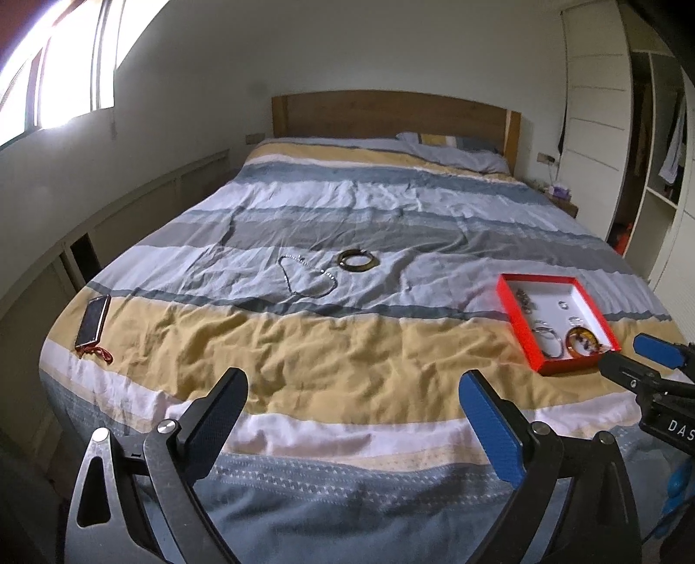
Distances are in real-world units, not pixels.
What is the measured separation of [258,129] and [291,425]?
2.170 metres

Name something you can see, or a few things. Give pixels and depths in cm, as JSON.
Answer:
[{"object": "bed", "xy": [330, 347], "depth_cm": 34.9}]

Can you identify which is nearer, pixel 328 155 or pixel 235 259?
pixel 235 259

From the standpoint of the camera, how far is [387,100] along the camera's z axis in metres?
1.501

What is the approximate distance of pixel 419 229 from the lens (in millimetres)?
651

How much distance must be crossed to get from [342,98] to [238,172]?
41.75 inches

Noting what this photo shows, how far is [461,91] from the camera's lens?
139.9 cm

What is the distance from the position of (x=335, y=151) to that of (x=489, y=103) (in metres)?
1.254

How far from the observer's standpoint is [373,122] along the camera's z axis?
1608mm

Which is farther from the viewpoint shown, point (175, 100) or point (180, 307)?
point (175, 100)

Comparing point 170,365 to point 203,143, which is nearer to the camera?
point 170,365

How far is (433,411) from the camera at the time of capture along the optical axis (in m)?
0.270

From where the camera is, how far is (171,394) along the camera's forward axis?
280mm

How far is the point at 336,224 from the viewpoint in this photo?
66.9 cm

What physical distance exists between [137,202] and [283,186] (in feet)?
2.963

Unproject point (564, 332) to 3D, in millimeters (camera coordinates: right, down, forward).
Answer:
(379, 67, 366)

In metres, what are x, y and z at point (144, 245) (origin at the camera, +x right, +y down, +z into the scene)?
(-0.598, -0.142, 0.589)

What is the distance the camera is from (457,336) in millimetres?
363
